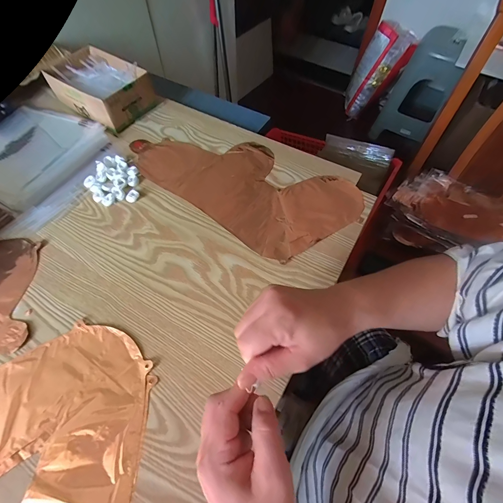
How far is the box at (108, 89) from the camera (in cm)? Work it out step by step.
Edges: (75, 51), (129, 125)
True span ≈ 19.7 cm
Apparent span = √((129 - 75)² + (125 - 51)²) = 92 px
Focal length ≈ 280 px
Depth = focal length × true span / apparent span = 280 × 19.7 / 92 = 60.0 cm
